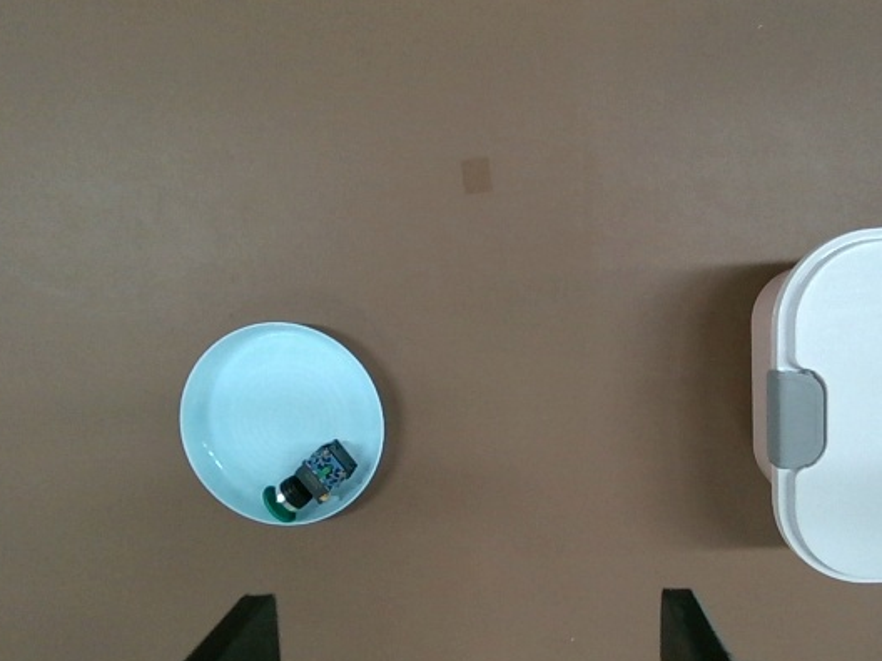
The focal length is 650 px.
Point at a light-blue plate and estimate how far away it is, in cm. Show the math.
Pixel: (278, 391)
Opposite edges: (181, 423), (383, 423)
Size in the image = 383 − 181 = 202 px
Actual size ≈ 18.4 cm
Distance = focal length × actual size ÷ size in the image = 650 × 18.4 ÷ 202 = 59.2 cm
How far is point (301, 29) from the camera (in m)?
0.545
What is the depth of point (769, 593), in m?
0.591
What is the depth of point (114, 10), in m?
0.550
